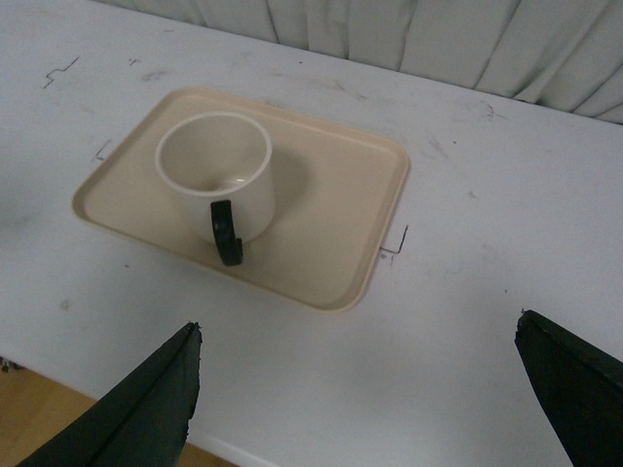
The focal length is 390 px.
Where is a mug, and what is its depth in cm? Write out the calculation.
Position in the image: (212, 158)
Edge pixels: (191, 117), (260, 231)
Size in pixels = √((260 - 191)² + (231 - 117)²) = 133 px
Real size ≈ 11.6 cm
Depth = focal length × real size / size in pixels = 390 × 11.6 / 133 = 34.0 cm
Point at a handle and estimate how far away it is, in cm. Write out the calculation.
Position in the image: (228, 245)
Edge pixels: (218, 201), (234, 265)
Size in pixels = √((234 - 218)² + (265 - 201)²) = 66 px
Real size ≈ 5.4 cm
Depth = focal length × real size / size in pixels = 390 × 5.4 / 66 = 31.9 cm
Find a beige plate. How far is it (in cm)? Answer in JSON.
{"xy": [338, 175], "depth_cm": 41.9}
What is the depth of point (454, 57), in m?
0.47
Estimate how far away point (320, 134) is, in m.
0.45
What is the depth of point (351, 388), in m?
0.30
